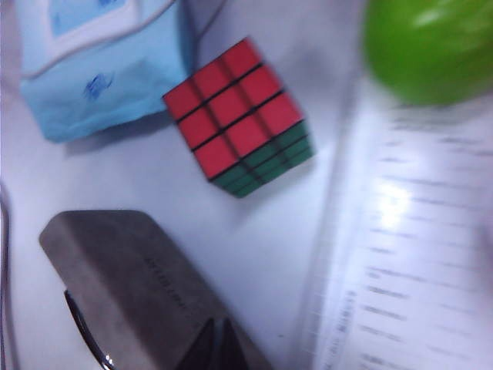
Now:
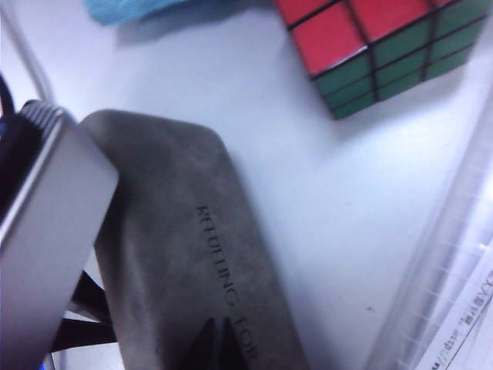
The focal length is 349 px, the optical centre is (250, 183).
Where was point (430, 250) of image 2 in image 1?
[313, 283]
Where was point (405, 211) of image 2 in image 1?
[293, 258]
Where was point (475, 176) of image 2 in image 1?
[331, 227]
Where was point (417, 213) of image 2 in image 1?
[300, 258]
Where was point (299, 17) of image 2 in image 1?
[197, 143]
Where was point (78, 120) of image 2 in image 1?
[33, 219]
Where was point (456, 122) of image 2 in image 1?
[315, 193]
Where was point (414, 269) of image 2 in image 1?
[305, 299]
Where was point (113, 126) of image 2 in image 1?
[75, 227]
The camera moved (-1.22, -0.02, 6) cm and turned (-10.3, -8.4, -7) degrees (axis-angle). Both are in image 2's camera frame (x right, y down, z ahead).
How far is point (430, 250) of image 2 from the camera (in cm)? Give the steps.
Match in image 1: (313, 283)
Lens distortion: small
Without the rotation = (313, 283) rotated by (10.3, 8.4, 7) degrees = (355, 230)
Disparity in x = 355 − 430 = -75 px
Pixels from centre = 355 − 250 = 105 px
Depth = (focal length × move right − pixels from centre × move ahead) / disparity = (349 × (-1.22) − 105 × 6) / (-75) = (-425.78 − 630) / (-75) = -1055.78 / (-75) = 14.1 cm
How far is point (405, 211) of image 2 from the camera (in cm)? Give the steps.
Match in image 1: (293, 258)
Lens distortion: small
Without the rotation = (293, 258) rotated by (10.3, 8.4, 7) degrees = (339, 203)
Disparity in x = 339 − 405 = -66 px
Pixels from centre = 339 − 250 = 89 px
Depth = (focal length × move right − pixels from centre × move ahead) / disparity = (349 × (-1.22) − 89 × 6) / (-66) = (-425.78 − 534) / (-66) = -959.78 / (-66) = 14.5 cm
